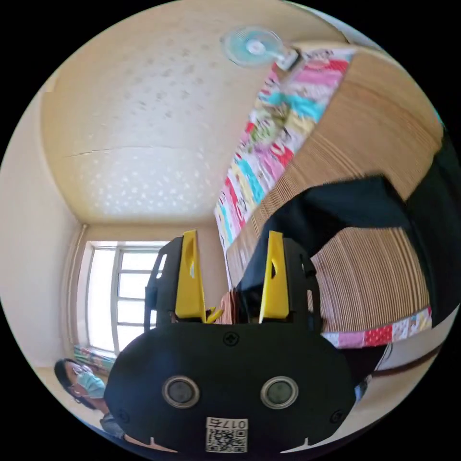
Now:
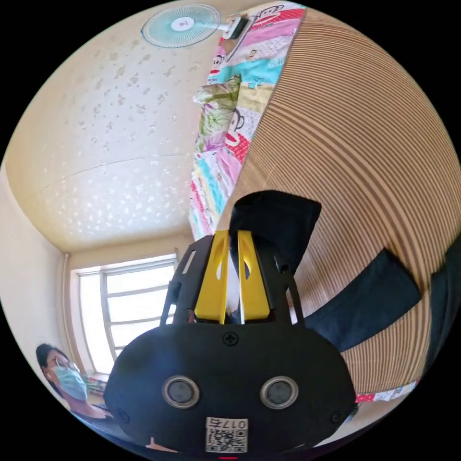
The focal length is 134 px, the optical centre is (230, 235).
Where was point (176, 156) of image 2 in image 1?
[219, 154]
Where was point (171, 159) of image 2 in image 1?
[214, 155]
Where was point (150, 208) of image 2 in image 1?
[182, 195]
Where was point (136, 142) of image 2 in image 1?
[189, 133]
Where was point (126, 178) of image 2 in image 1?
[170, 162]
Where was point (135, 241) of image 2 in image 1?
[158, 226]
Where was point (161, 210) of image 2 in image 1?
[192, 200]
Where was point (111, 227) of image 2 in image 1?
[140, 206]
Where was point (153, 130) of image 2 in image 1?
[206, 127]
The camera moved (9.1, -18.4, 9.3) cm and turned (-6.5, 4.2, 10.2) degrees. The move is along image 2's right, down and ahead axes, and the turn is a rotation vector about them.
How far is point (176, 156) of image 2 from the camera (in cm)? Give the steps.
In image 1: (219, 154)
Lens distortion: too large to triangulate
Depth by eye ≈ 79.2 cm
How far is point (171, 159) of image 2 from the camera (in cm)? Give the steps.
In image 1: (214, 155)
Lens distortion: too large to triangulate
Depth by eye ≈ 79.2 cm
